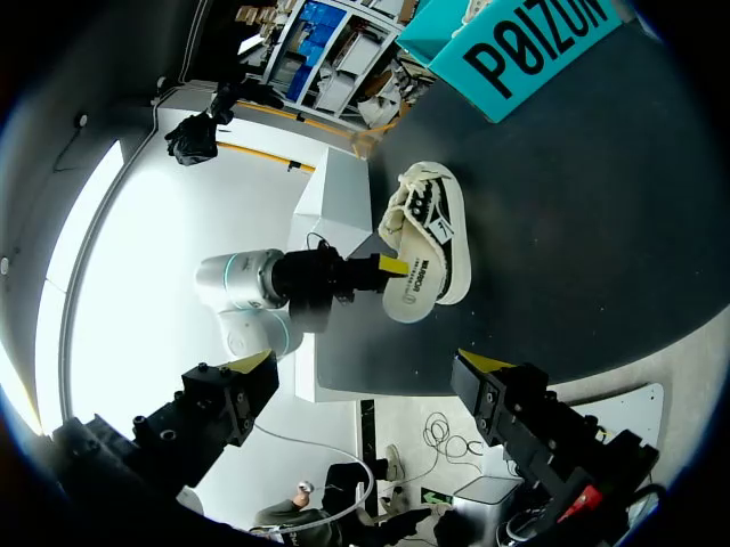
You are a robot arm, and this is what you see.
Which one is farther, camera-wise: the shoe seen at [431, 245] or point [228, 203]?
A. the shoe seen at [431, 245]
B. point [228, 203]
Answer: B. point [228, 203]
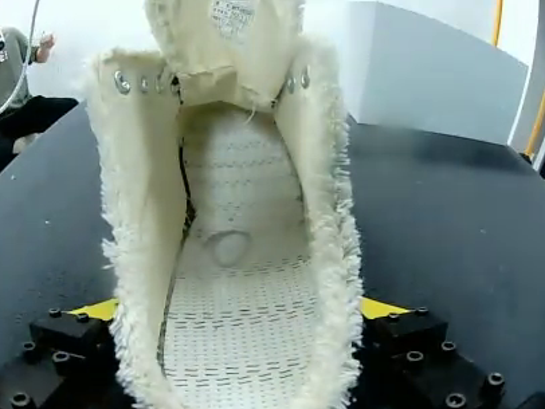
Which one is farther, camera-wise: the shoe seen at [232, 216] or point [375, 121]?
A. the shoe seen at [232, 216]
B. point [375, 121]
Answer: B. point [375, 121]
